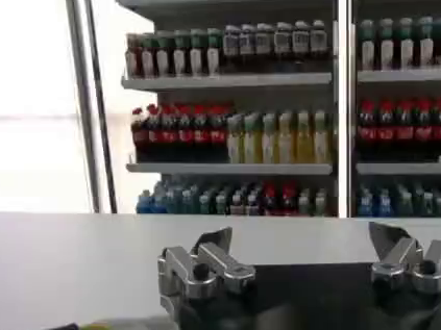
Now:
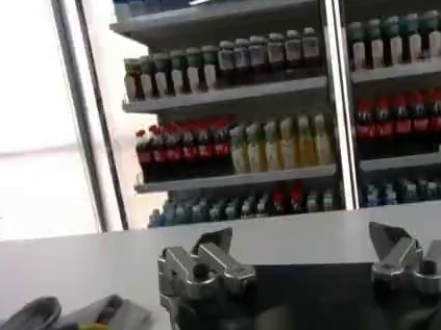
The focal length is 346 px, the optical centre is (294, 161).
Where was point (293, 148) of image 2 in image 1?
[290, 143]
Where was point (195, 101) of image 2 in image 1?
[195, 84]
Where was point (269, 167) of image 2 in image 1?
[264, 159]
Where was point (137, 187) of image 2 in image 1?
[128, 166]
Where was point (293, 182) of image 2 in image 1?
[287, 178]
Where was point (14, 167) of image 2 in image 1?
[9, 131]
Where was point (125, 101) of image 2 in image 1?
[124, 77]
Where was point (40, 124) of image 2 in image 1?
[39, 91]
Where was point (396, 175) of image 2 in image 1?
[393, 181]
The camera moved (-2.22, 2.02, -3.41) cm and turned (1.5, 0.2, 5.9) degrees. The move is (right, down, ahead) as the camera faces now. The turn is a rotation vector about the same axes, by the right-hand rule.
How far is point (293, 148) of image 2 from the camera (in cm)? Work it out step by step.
Same point in image 1: (290, 143)
Lens distortion: small
Corrected for the turn = (290, 143) rotated by (-1.5, -0.2, -5.9) degrees = (287, 153)
Shift in x = 287 - 293 = -6 px, too small to triangulate
Estimated depth ~ 143.4 cm
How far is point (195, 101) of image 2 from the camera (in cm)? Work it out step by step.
Same point in image 1: (195, 84)
Lens distortion: small
Corrected for the turn = (195, 84) rotated by (-1.5, -0.2, -5.9) degrees = (187, 104)
Shift in x = 187 - 195 = -8 px, too small to triangulate
Estimated depth ~ 144.2 cm
